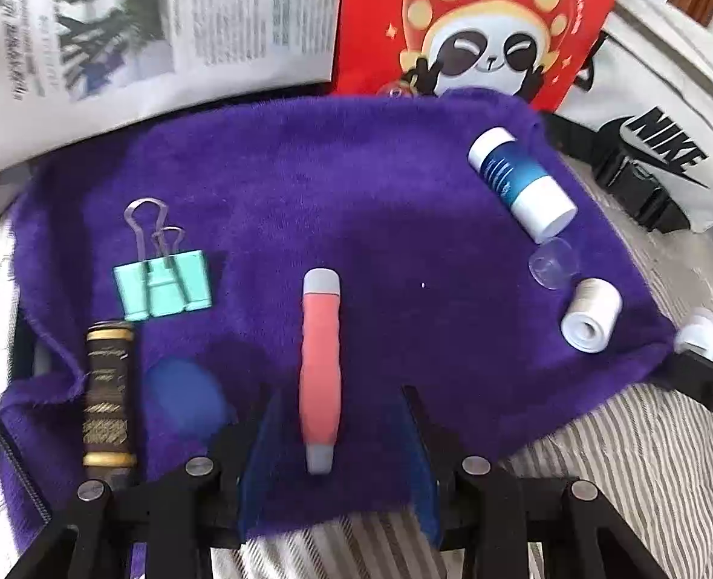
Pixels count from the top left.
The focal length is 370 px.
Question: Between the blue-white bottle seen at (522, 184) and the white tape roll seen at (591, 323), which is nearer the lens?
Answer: the white tape roll

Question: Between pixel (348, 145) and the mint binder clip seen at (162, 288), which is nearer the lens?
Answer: the mint binder clip seen at (162, 288)

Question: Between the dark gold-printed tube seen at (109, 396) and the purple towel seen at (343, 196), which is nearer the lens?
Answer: the dark gold-printed tube

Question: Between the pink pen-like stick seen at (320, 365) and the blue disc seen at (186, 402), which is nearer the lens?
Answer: the blue disc

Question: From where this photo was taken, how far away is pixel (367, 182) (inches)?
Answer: approximately 8.5 in

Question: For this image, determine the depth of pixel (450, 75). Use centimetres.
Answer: approximately 22.5 cm

